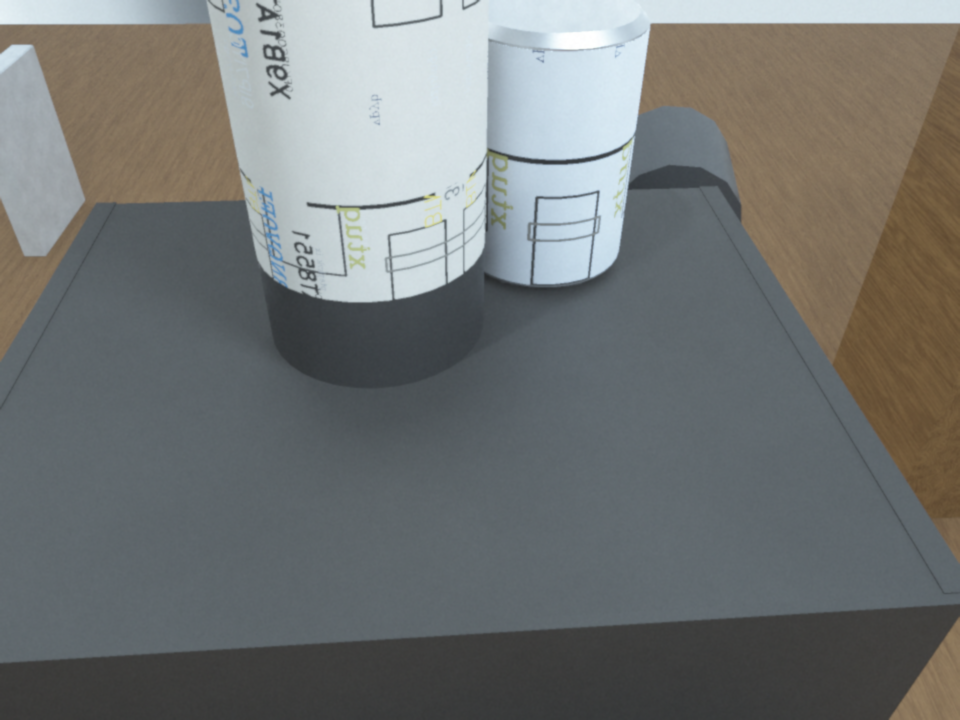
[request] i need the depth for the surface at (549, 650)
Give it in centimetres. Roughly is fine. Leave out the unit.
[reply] 23
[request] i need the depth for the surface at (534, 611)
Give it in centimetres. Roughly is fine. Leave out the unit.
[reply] 23
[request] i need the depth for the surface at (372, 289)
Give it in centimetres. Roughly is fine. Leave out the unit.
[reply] 28
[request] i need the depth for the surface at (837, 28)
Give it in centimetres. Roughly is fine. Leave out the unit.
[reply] 493
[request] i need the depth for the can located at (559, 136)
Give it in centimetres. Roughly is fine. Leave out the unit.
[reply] 31
